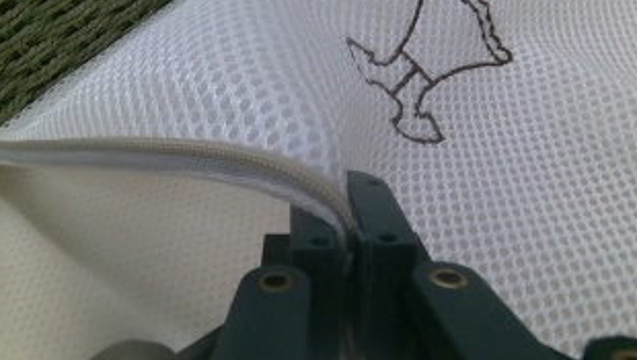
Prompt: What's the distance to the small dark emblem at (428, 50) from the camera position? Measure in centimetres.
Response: about 20.4 cm

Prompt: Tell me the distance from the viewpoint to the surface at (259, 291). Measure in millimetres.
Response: about 71 mm

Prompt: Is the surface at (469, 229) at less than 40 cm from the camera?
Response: yes

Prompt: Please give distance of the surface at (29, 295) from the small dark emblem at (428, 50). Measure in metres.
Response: about 0.191 m

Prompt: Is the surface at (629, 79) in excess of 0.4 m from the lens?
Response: no

